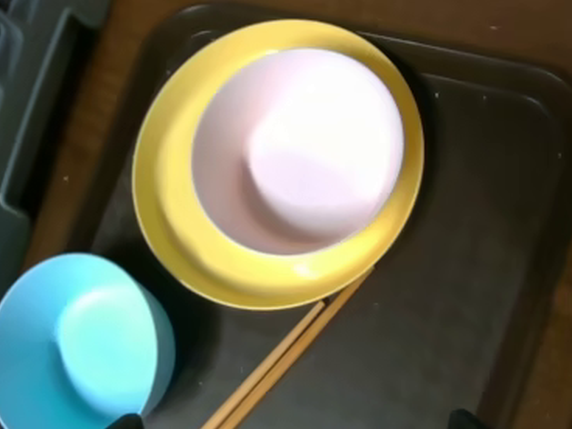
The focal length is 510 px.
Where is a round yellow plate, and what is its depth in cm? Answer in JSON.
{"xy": [244, 279], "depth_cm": 31.7}
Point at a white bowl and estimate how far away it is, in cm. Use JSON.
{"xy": [299, 139], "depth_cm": 31.8}
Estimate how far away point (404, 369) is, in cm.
29.0
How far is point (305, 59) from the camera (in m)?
0.292
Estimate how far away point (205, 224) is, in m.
0.329
